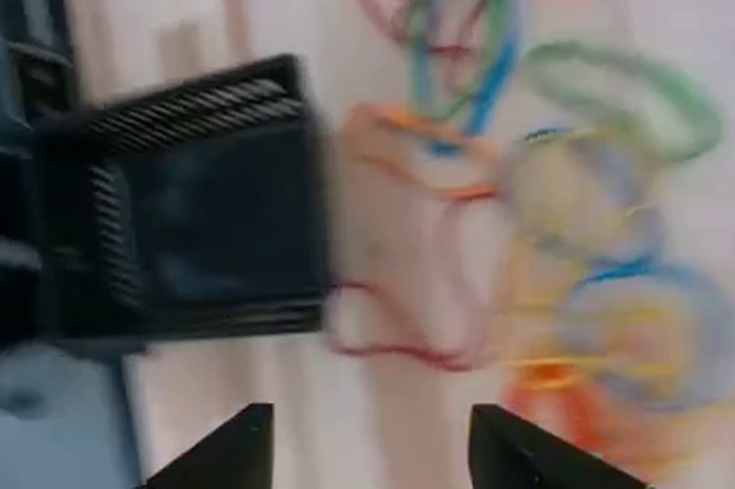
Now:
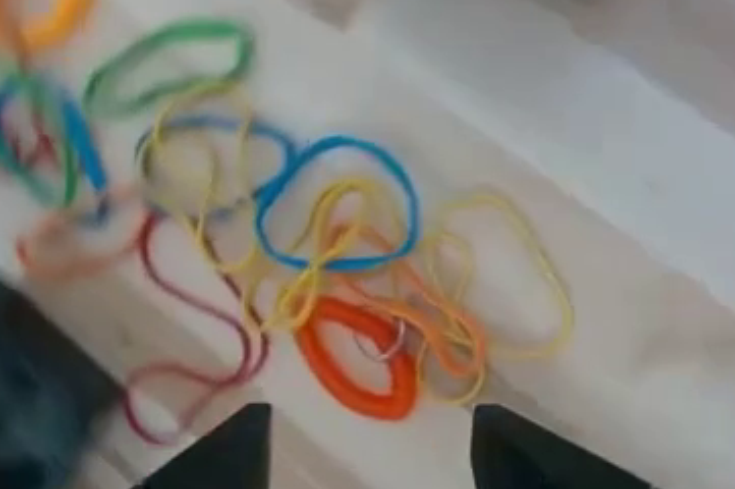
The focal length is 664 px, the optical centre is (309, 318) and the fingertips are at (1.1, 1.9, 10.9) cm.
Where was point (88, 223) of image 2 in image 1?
[431, 146]
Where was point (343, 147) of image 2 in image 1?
[696, 292]
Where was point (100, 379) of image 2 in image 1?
[324, 261]
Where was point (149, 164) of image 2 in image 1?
[534, 153]
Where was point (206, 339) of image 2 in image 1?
[443, 314]
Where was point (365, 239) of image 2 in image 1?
[642, 369]
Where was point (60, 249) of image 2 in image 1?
[388, 141]
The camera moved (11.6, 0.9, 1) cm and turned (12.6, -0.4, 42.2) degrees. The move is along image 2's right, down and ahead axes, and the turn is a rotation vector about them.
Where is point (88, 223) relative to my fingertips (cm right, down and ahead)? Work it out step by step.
Match in image 1: (431, 146)
Lens distortion: small
Corrected for the turn = (431, 146) rotated by (-12.6, 0.4, -42.2) degrees = (339, 246)
Parallax in x = 339 - 88 = 251 px
Pixels from centre = 339 - 309 = 30 px
Depth = (focal length * move right - pixels from centre * move ahead) / parallax = (664 * 11.6 - 30 * 1) / 251 = (7702.4 - 30) / 251 = 7672.4 / 251 = 30.6 cm
Right of the camera = (x - centre x) * depth / focal length = (88 - 309) * 30.6 / 664 = -10.2 cm
Down from the camera = (y - centre y) * depth / focal length = (223 - 318) * 30.6 / 664 = -4.4 cm
From the fingertips = (right, down, depth) - fingertips = (-10.2, -4.4, 30.6) - (1.1, 1.9, 10.9) = (-11.3, -6.3, 19.7) cm
Between the fingers? no
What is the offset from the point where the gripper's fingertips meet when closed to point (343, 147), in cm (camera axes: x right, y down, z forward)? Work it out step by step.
Match in image 1: (696, 292)
Lens distortion: small
Corrected for the turn = (696, 292) rotated by (-12.6, 0.4, -42.2) degrees = (626, 175)
Parallax in x = 626 - 343 = 283 px
Pixels from centre = 626 - 309 = 317 px
Depth = (focal length * move right - pixels from centre * move ahead) / parallax = (664 * 11.6 - 317 * 1) / 283 = (7702.4 - 317) / 283 = 7385.4 / 283 = 26.1 cm
Right of the camera = (x - centre x) * depth / focal length = (343 - 309) * 26.1 / 664 = 1.3 cm
Down from the camera = (y - centre y) * depth / focal length = (147 - 318) * 26.1 / 664 = -6.7 cm
From the fingertips = (right, down, depth) - fingertips = (1.3, -6.7, 26.1) - (1.1, 1.9, 10.9) = (0.2, -8.6, 15.2) cm
Between the fingers? no
